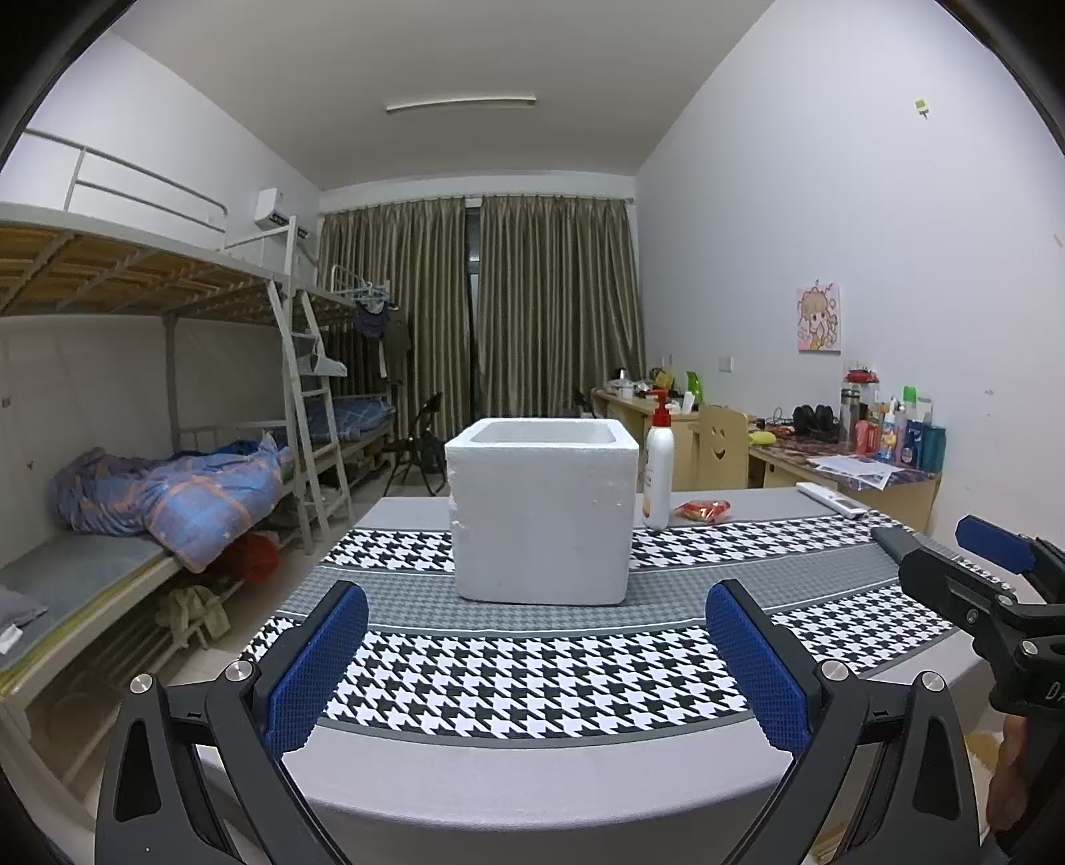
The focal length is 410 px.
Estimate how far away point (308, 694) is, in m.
0.07
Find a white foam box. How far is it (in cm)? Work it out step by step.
Position in the image: (541, 491)
Opposite edges: (450, 510), (633, 512)
Size in the image = √((633 - 450)² + (512 - 510)²) = 183 px
Real size ≈ 16.8 cm
Depth = focal length × real size / size in the image = 410 × 16.8 / 183 = 37.6 cm
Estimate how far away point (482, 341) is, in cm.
387.2
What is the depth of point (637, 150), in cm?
299.9
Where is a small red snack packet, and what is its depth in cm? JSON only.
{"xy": [700, 512], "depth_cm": 59.6}
